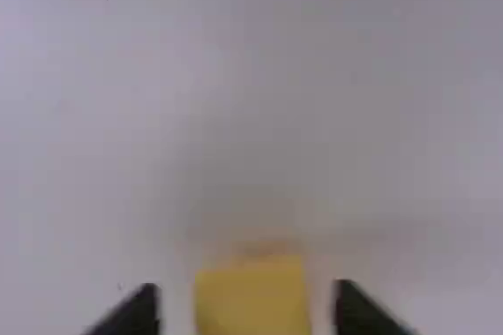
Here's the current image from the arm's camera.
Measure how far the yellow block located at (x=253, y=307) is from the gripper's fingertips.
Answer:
0.6 cm.
